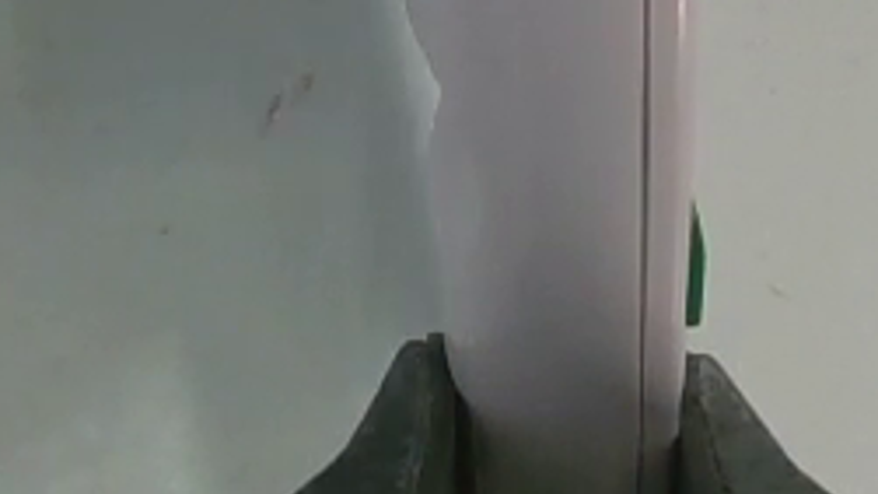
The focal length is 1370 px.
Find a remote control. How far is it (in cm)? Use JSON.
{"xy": [540, 47], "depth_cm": 10.3}
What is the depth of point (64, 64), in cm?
14.2
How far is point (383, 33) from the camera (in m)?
0.17
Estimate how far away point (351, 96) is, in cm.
16.7
